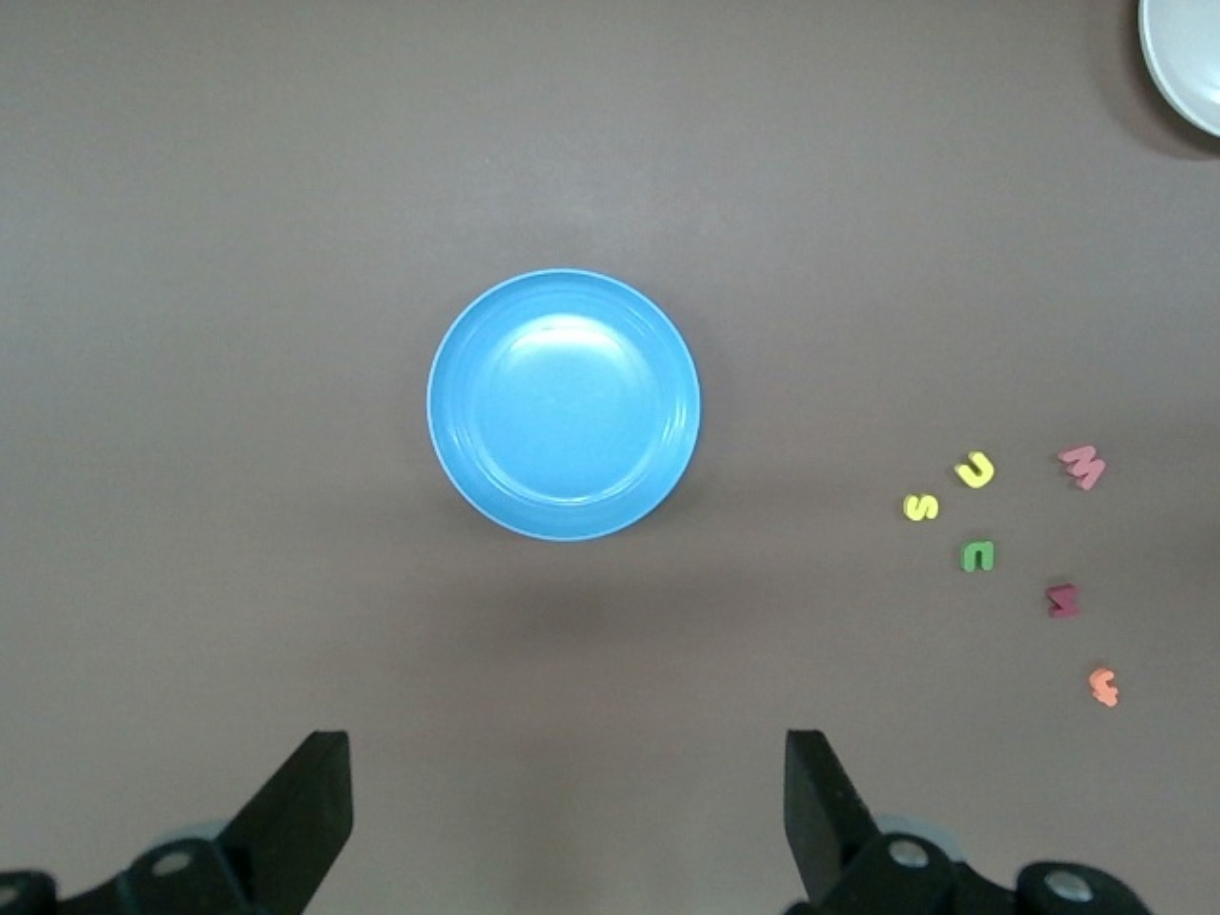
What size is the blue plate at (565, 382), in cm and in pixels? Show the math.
Real size: about 19.7 cm
Edges: (563, 269), (563, 540)
Apparent size = 540 - 269 = 271 px
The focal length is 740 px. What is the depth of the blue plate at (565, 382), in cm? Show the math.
Distance = focal length * real size / apparent size = 740 * 19.7 / 271 = 53.8 cm
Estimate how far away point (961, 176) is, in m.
0.54
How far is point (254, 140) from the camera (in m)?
0.53
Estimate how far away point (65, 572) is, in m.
0.58
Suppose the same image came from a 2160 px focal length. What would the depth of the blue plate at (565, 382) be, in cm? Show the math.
Distance = focal length * real size / apparent size = 2160 * 19.7 / 271 = 157.0 cm
